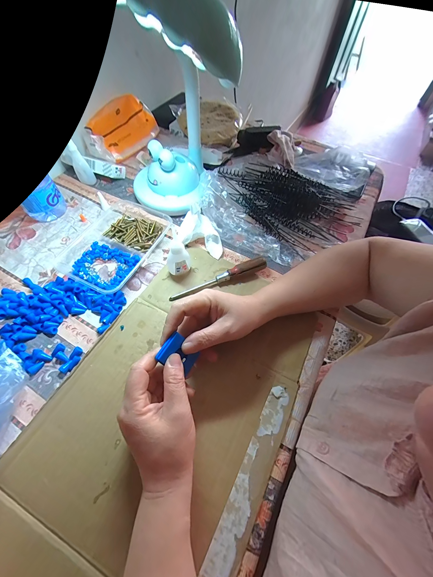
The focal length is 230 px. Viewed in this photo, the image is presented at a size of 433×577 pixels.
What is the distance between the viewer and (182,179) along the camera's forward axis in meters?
0.416

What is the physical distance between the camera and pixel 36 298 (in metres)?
0.325

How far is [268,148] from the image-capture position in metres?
0.543

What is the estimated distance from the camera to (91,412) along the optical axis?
26.5 centimetres

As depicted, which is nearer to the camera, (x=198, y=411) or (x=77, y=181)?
(x=198, y=411)

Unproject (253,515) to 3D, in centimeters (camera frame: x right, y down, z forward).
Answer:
(3.6, 22.4, 23.0)

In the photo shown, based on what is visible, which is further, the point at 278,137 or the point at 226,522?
the point at 278,137

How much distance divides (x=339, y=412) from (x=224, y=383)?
0.415ft

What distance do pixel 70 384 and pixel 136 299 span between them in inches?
5.11

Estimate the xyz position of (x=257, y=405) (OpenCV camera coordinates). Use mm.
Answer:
(50, 141, 279)

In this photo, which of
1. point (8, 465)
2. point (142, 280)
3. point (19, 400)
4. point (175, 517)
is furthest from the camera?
point (142, 280)

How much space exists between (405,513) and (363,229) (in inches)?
16.25

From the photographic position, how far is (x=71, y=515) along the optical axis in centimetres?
22.1

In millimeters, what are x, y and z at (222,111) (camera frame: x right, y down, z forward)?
(15, -449, 592)

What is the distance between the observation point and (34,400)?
27.0cm

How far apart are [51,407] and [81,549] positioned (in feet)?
0.431

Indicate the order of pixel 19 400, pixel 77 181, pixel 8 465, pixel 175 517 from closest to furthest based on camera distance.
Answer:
pixel 175 517 < pixel 8 465 < pixel 19 400 < pixel 77 181

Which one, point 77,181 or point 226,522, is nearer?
point 226,522

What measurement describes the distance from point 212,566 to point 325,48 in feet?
8.527

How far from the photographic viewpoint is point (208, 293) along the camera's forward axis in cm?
26.1

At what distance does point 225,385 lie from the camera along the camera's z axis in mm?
285

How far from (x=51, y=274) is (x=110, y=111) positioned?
37.5 cm

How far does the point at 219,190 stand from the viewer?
40.2 centimetres
